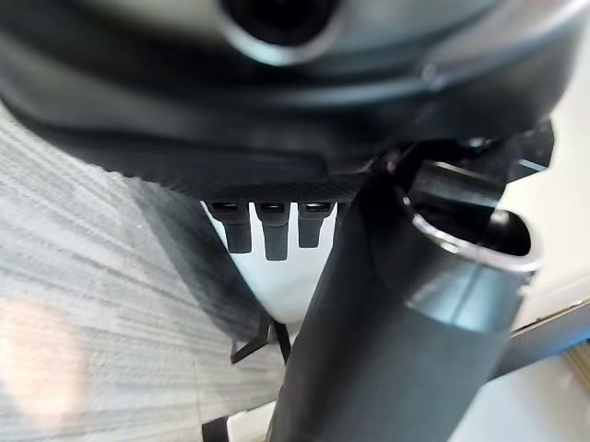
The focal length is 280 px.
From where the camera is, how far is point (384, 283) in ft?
0.21

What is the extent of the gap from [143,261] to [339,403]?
0.50m

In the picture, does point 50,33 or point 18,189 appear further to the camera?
point 18,189

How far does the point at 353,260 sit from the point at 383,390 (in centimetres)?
3.5

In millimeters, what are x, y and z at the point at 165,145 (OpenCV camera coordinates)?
(-29, -18, 58)

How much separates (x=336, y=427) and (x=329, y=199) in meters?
0.07

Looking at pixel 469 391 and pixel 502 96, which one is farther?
pixel 469 391

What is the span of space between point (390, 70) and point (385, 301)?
0.152ft

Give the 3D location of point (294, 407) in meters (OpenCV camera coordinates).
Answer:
(-0.004, 0.059, 0.094)

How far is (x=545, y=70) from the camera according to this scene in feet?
0.15

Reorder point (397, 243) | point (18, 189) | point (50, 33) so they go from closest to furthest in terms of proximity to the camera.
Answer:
point (50, 33) → point (397, 243) → point (18, 189)

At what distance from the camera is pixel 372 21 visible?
4.2cm

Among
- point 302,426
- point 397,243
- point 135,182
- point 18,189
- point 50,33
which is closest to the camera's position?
point 50,33

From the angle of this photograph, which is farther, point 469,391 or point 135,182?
point 135,182

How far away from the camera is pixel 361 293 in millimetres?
67

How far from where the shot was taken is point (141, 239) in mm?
496

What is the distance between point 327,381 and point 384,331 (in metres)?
0.03

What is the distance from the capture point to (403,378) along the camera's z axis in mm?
69

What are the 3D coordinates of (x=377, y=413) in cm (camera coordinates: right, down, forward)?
(1.9, 4.9, 7.6)

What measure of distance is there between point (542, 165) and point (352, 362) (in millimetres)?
65

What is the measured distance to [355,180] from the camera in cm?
8.2

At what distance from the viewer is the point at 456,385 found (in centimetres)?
6.8

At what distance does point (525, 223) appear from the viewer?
0.211 feet
